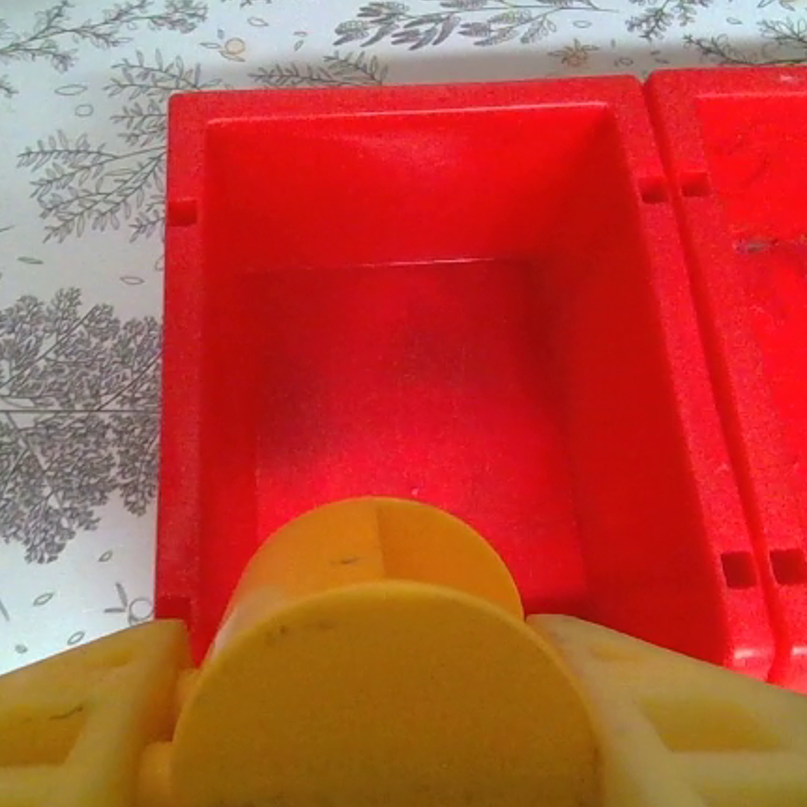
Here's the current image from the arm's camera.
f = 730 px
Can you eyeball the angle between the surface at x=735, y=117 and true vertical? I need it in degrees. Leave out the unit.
3
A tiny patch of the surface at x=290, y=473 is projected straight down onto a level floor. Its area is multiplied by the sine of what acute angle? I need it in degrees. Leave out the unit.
89
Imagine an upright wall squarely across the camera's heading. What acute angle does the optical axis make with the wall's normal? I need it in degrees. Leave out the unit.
72
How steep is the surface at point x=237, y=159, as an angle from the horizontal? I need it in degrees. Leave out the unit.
87
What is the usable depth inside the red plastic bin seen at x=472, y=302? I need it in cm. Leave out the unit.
7.4
